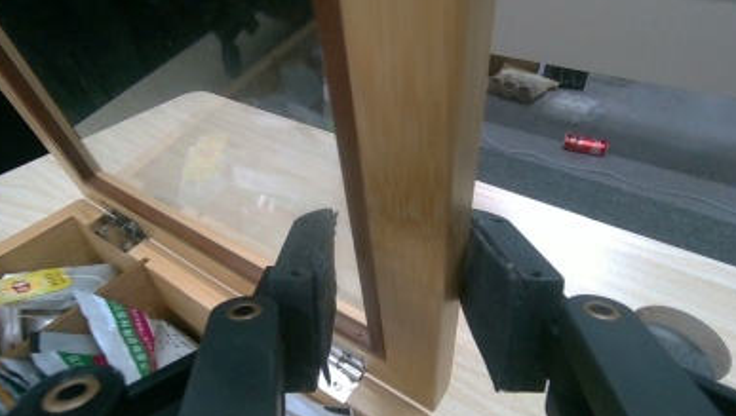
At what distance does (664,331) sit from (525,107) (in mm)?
1626

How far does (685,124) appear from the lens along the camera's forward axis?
160.5 centimetres

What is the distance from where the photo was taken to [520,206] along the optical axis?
33.6cm

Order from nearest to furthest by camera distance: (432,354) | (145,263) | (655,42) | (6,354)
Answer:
1. (432,354)
2. (6,354)
3. (145,263)
4. (655,42)

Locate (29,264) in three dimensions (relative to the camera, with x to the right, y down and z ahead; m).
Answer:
(-0.179, 0.030, 0.212)

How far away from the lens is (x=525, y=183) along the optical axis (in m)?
1.36

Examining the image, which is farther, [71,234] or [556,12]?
[556,12]

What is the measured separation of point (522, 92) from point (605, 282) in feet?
5.44

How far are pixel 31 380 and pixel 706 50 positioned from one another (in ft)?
4.94

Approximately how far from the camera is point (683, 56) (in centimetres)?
115.9

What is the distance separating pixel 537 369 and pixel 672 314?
0.802 feet

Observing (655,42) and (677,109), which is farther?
(677,109)

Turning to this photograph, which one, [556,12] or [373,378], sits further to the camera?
[556,12]

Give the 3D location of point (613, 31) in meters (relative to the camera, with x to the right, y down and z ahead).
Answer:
(0.708, -0.511, 1.207)

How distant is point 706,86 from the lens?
3.848 feet

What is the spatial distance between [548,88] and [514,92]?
15.3 centimetres

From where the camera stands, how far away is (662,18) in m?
1.14

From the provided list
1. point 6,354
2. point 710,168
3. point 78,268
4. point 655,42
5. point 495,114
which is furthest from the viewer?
point 495,114

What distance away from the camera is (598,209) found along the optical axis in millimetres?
1252

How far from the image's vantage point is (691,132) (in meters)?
1.57

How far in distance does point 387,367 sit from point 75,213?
203mm

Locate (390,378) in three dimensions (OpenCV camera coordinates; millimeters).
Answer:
(7, 54, 131)

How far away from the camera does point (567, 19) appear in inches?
49.05
